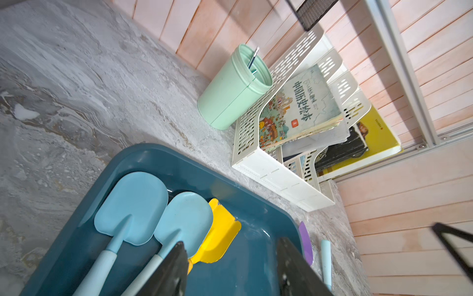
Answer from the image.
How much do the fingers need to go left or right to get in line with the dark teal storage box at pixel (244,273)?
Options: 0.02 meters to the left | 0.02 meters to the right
0.02 meters to the right
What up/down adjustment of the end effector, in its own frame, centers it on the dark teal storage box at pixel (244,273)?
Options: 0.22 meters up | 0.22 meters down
0.22 meters down
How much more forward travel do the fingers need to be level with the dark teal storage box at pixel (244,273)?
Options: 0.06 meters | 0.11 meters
0.11 meters
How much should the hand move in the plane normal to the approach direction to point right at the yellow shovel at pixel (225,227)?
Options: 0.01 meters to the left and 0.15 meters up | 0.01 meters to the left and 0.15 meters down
0.01 meters to the left and 0.15 meters down
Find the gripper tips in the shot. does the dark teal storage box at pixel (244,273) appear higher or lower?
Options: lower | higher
lower
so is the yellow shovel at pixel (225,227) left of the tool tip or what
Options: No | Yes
Yes
